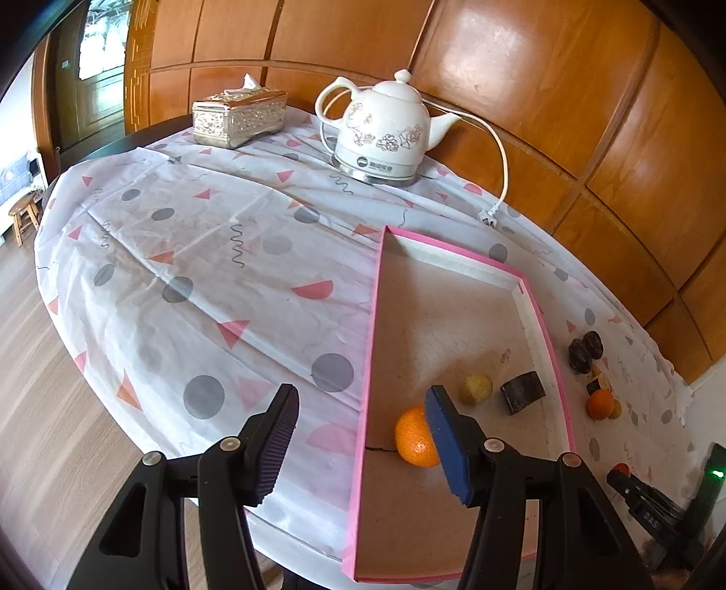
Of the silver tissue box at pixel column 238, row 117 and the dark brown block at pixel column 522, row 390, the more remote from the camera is the silver tissue box.
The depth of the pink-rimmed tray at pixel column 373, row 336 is 189 mm.
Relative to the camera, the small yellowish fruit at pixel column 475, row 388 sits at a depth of 193 mm.
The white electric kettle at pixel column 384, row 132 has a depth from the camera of 344 mm.
